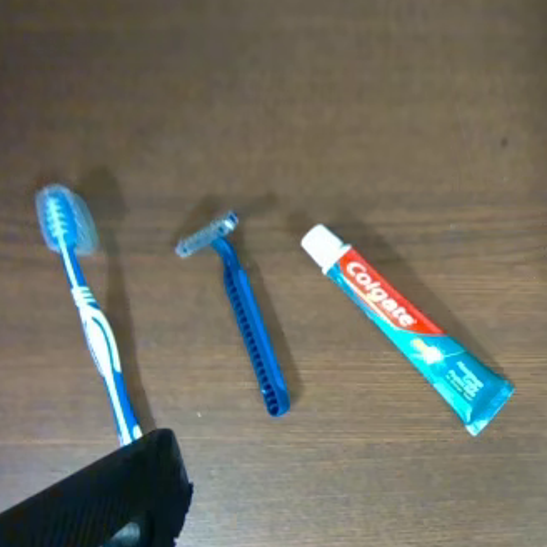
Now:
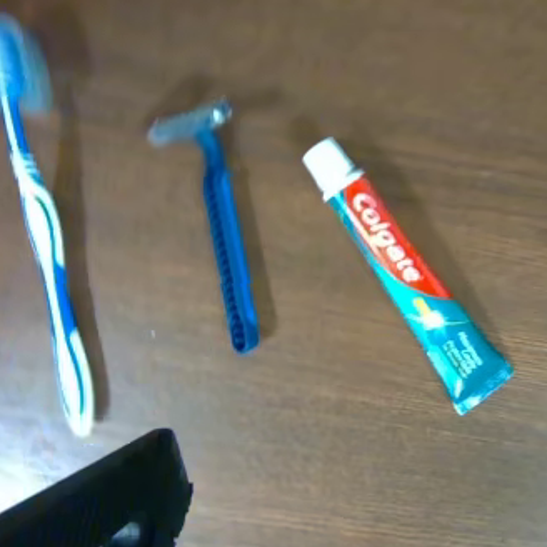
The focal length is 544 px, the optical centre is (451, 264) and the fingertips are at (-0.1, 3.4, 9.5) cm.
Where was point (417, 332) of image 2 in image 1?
[421, 369]
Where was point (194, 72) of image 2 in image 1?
[204, 196]
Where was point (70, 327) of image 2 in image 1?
[132, 422]
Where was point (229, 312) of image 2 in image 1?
[261, 384]
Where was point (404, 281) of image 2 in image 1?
[401, 326]
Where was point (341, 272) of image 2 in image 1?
[348, 332]
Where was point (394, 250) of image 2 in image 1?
[388, 303]
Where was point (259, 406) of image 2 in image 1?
[298, 462]
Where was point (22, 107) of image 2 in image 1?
[77, 251]
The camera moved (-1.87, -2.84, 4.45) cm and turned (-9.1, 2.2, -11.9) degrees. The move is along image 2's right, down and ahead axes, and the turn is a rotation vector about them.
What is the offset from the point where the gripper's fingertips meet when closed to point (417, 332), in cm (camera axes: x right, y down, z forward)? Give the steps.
In image 1: (421, 369)
Lens distortion: small
Corrected for the turn = (421, 369) rotated by (9.1, -2.2, 11.9) degrees = (389, 272)
Shift in y = 272 - 332 = -60 px
Pixels from centre = 272 - 264 = 8 px
Depth = (focal length * move down - pixels from centre * move ahead) / shift = (544 * (-2.84) - 8 * 4.45) / (-60) = (-1544.96 - 35.6) / (-60) = -1580.56 / (-60) = 26.3 cm
Right of the camera = (x - centre x) * depth / focal length = (417 - 451) * 26.3 / 544 = -1.6 cm
Down from the camera = (y - centre y) * depth / focal length = (332 - 264) * 26.3 / 544 = 3.3 cm
From the fingertips = (right, down, depth) - fingertips = (-1.6, 3.3, 26.3) - (-0.1, 3.4, 9.5) = (-1.5, -0.1, 16.8) cm
If I closed now, would that point be between the fingertips? no
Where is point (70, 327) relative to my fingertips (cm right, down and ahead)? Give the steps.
In image 1: (132, 422)
Lens distortion: small
Corrected for the turn = (132, 422) rotated by (9.1, -2.2, 11.9) degrees = (94, 265)
Shift in y = 265 - 327 = -62 px
Pixels from centre = 265 - 264 = 1 px
Depth = (focal length * move down - pixels from centre * move ahead) / shift = (544 * (-2.84) - 1 * 4.45) / (-62) = (-1544.96 - 4.45) / (-62) = -1549.41 / (-62) = 25.0 cm
Right of the camera ~ -17.7 cm
Down from the camera ~ 2.9 cm
From the fingertips = (right, down, depth) - fingertips = (-17.7, 2.9, 25.0) - (-0.1, 3.4, 9.5) = (-17.6, -0.5, 15.5) cm
If I closed now, would that point be between the fingertips? no
